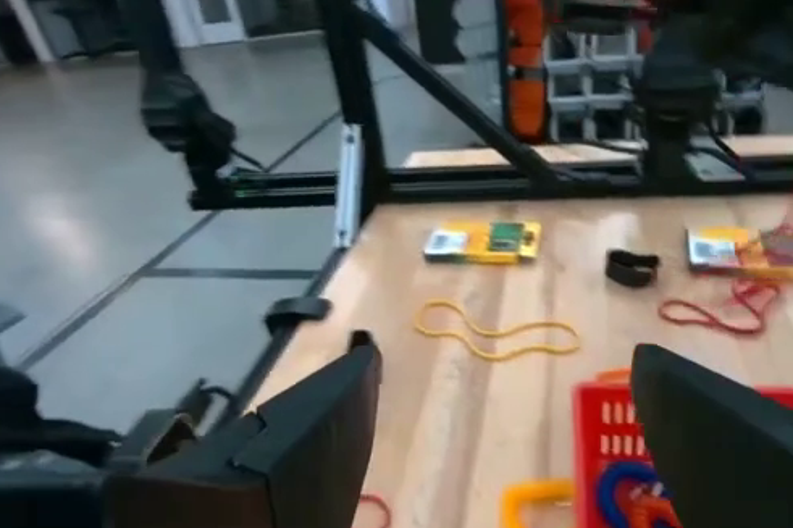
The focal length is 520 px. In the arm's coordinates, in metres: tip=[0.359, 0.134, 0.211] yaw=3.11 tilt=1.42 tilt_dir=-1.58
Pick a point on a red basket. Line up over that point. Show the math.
Red basket: at (609, 438)
Spot straight below the gripper: below the picture
Gap right in the picture ≈ 0.059 m
Gap up in the picture ≈ 0.143 m
Picture right, in the arm's axes = (cos(yaw), sin(yaw)) = (cos(3.11), sin(3.11)) = (-1.000, 0.032)
Picture up, in the arm's axes = (-sin(yaw), cos(yaw)) = (-0.032, -1.000)
Move = gap right · picture right + gap up · picture up = 0.059 · (-1.000, 0.032) + 0.143 · (-0.032, -1.000) = (-0.064, -0.141) m
Goal = tip + move = (0.359, 0.134) + (-0.064, -0.141) = (0.295, -0.007) m
Length of the move = √((-0.064)² + (-0.141)²) = 0.155 m
Already lined up (within 0.02 m)? 0.155 ≥ 0.02, so no
